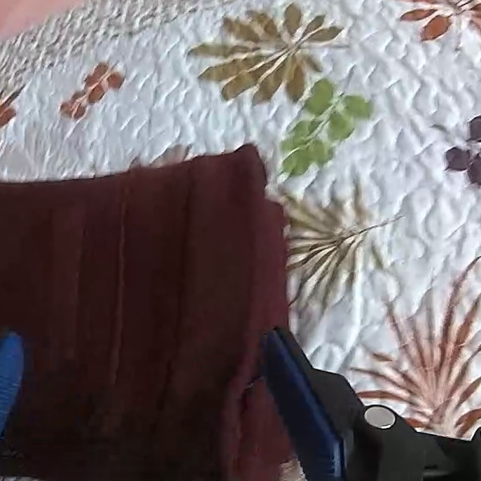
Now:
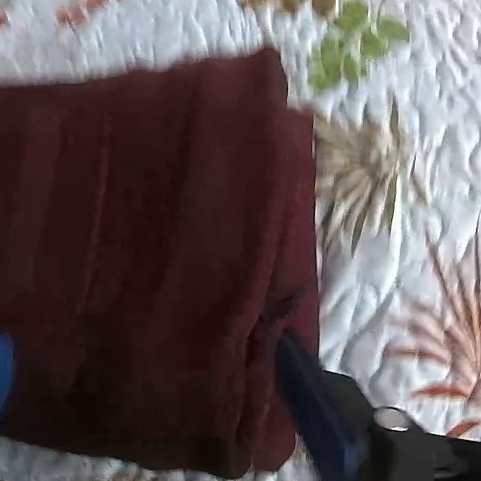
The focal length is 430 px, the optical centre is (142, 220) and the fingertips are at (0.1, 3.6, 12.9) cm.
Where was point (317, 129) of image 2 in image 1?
[290, 213]
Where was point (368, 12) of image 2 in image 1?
[335, 91]
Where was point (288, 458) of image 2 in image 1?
out of view
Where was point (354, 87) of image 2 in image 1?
[322, 169]
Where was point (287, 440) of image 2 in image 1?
[273, 470]
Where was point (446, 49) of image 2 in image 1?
[405, 119]
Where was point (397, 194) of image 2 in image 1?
[358, 264]
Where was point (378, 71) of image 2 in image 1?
[343, 151]
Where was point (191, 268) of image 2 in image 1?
[192, 340]
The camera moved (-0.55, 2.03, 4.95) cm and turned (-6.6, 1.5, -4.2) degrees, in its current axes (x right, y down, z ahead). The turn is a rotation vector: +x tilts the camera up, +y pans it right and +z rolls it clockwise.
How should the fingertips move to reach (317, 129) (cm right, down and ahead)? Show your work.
In image 1: (290, 213)
Lens distortion: too large to triangulate
Depth ≈ 21.8 cm
Right of the camera ≈ 9.6 cm
Down from the camera ≈ -5.0 cm
Offset = (right, down, depth) - fingertips = (9.6, -5.0, 21.8) - (0.1, 3.6, 12.9) = (9.5, -8.6, 8.9) cm
Is that point where the fingertips would close? no
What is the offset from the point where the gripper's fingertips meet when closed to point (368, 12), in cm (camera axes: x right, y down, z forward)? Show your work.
In image 1: (335, 91)
Lens distortion: too large to triangulate
Depth ≈ 24.0 cm
Right of the camera ≈ 15.6 cm
Down from the camera ≈ -14.3 cm
Offset = (right, down, depth) - fingertips = (15.6, -14.3, 24.0) - (0.1, 3.6, 12.9) = (15.5, -17.9, 11.1) cm
Is that point where the fingertips would close? no
